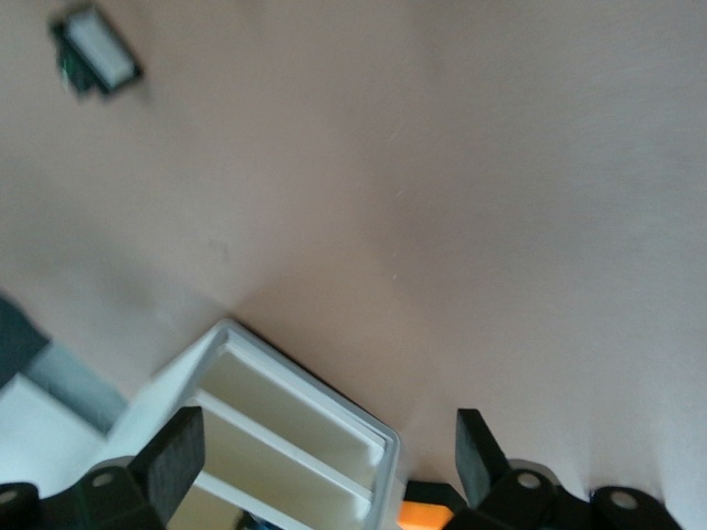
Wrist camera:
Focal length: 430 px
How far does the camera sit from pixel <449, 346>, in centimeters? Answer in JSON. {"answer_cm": 40.2}
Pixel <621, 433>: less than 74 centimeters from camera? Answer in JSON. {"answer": true}
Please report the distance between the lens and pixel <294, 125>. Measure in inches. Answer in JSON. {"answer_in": 11.5}
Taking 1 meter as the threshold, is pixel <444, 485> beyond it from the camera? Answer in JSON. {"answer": false}
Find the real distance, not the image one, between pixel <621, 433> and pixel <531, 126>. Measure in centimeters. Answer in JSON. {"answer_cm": 32.9}
